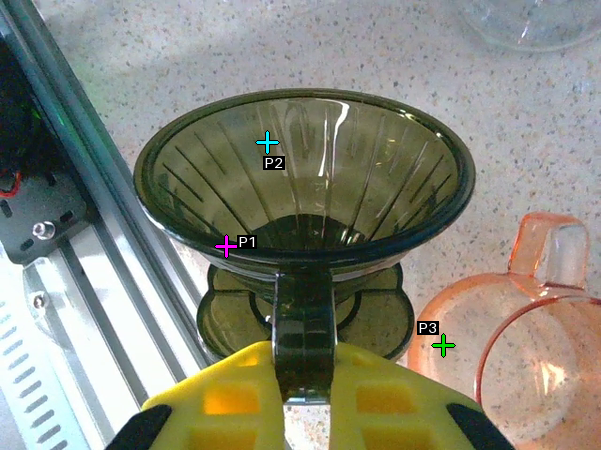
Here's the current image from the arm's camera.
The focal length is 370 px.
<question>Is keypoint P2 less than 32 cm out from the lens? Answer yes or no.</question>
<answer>yes</answer>
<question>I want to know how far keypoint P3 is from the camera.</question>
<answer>It's 21.9 cm away.</answer>
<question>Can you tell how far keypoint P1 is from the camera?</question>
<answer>Keypoint P1 sits about 8.5 cm away.</answer>
